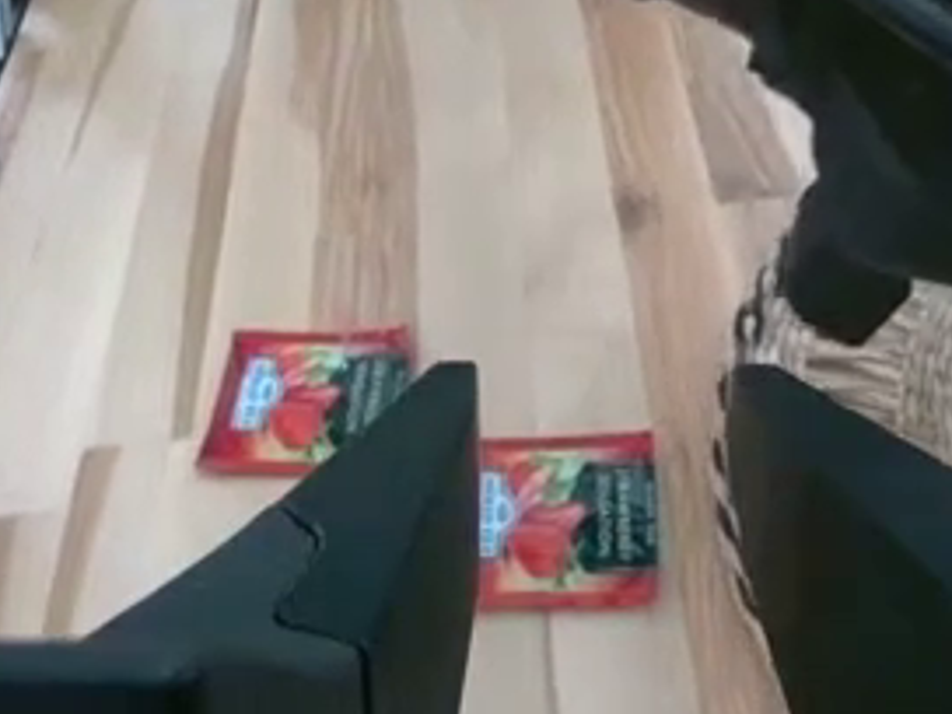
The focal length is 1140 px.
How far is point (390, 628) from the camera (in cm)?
6.2
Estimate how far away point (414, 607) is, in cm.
6.9
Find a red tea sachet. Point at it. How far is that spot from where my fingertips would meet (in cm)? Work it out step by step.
Where the fingertips would meet: at (606, 399), depth ≈ 10.9 cm
Red tea sachet: at (568, 484), depth ≈ 40.4 cm
Ahead = object depth − fingertip depth = 40.4 − 10.9 = 29.5 cm
Right of the fingertips ≈ 1.5 cm
Down from the fingertips ≈ 8.1 cm
Straight-line distance = √(ahead² + right² + down²) = √(29.5² + 1.5² + 8.1²) = 30.6 cm
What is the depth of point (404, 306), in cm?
47.6
